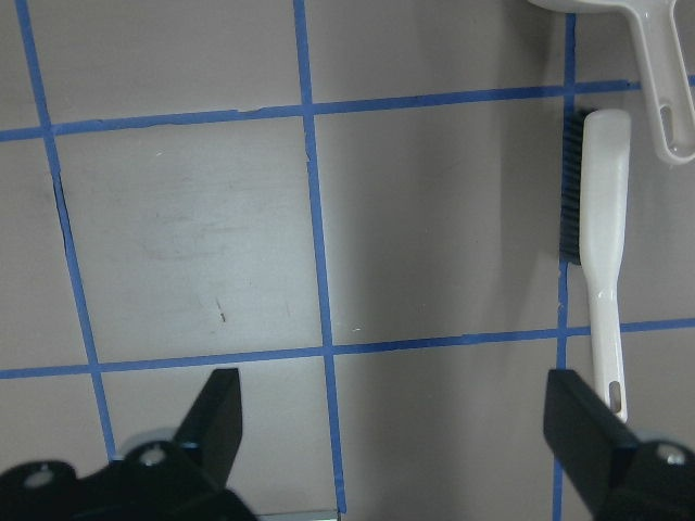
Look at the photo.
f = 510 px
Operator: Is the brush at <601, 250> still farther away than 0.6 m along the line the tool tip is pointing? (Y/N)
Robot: N
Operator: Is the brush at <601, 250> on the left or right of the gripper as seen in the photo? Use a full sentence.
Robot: To grasp the brush at <601, 250>, the jaws have to slide right.
